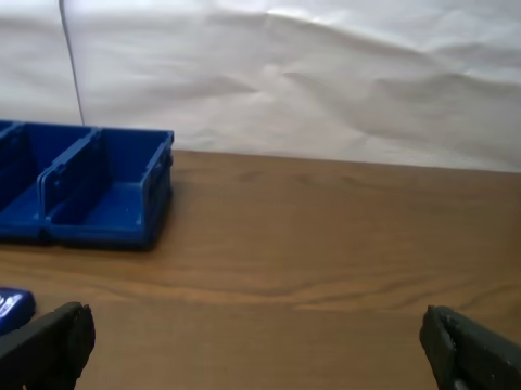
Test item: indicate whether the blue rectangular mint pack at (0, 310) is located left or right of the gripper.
Hmm, left.
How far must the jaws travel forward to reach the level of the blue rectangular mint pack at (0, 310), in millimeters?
About 119 mm.
